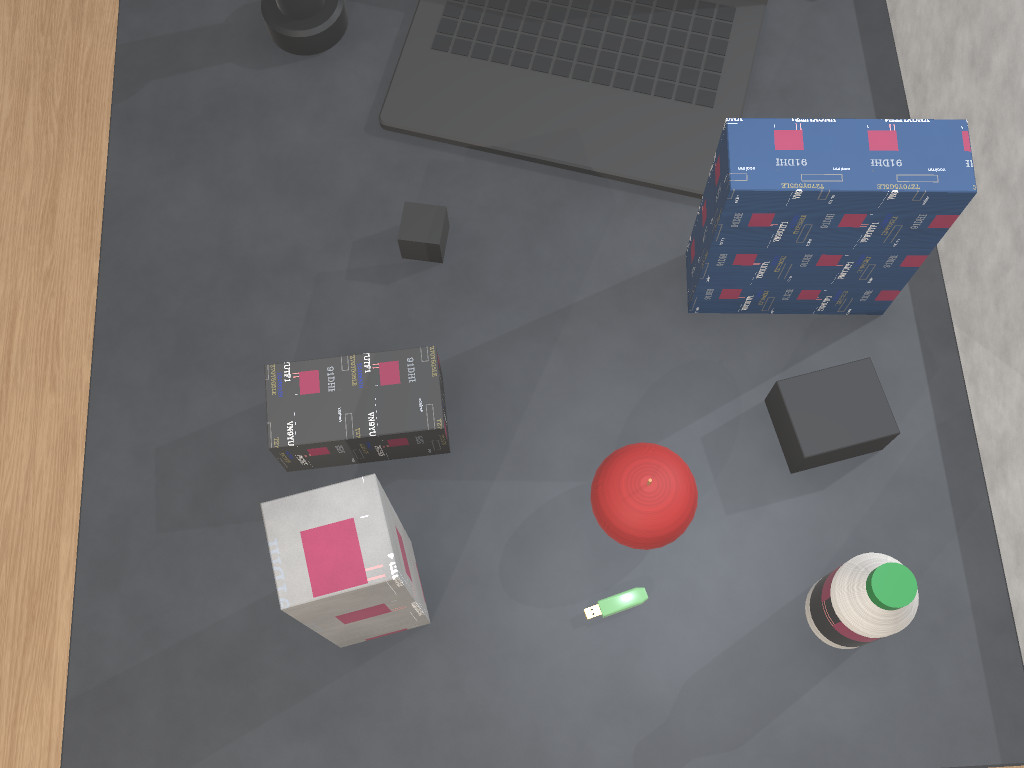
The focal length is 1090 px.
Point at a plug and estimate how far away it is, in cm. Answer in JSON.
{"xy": [617, 603], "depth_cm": 83.4}
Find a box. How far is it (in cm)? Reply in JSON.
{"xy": [831, 415], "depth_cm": 84.2}
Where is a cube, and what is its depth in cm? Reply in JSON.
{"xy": [423, 232], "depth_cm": 91.4}
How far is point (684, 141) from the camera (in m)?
0.97
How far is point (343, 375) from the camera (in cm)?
83.6
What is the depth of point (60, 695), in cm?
169.7
